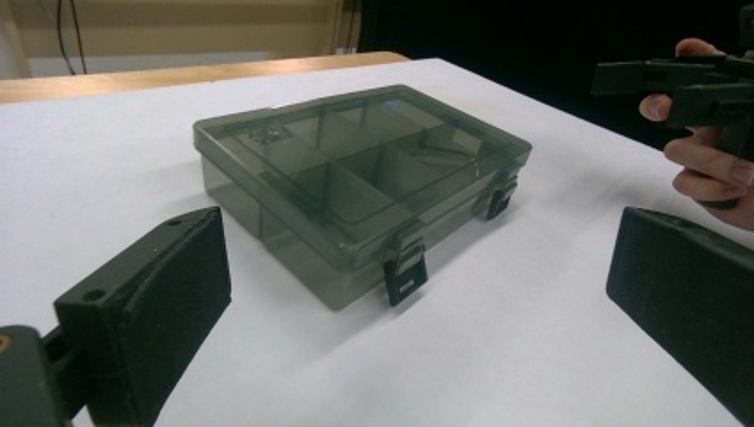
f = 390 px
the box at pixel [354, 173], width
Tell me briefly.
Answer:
7.2 inches or so.
